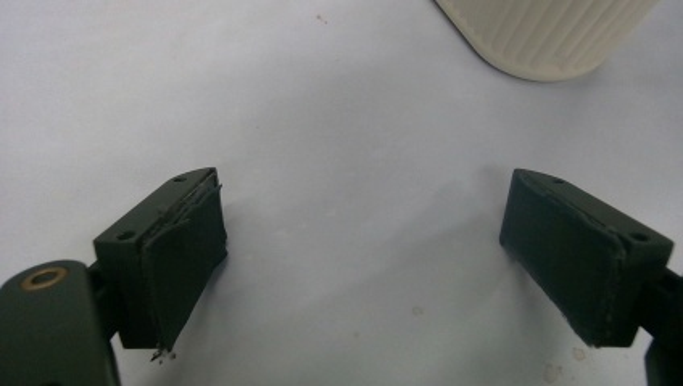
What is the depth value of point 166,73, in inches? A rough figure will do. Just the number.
6
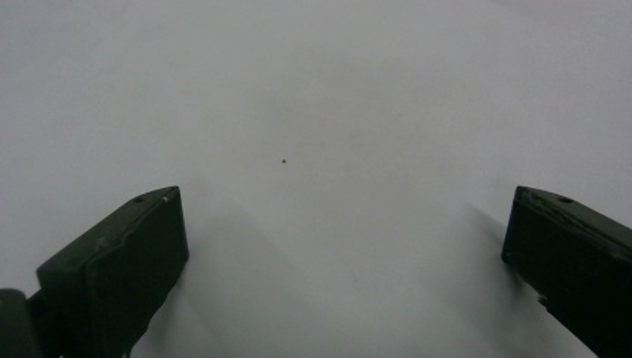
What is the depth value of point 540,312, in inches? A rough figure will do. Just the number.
3
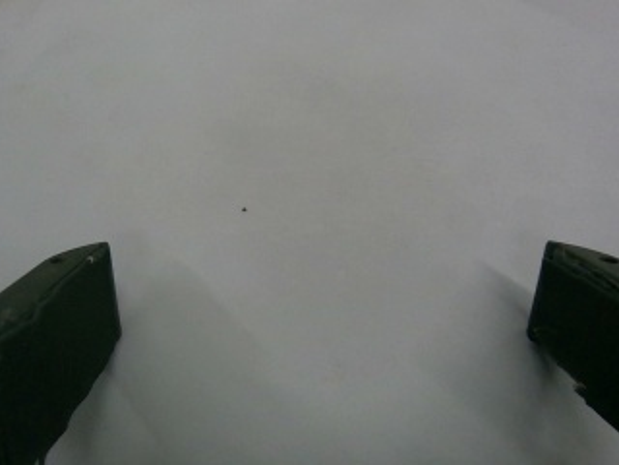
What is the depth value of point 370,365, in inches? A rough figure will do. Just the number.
4
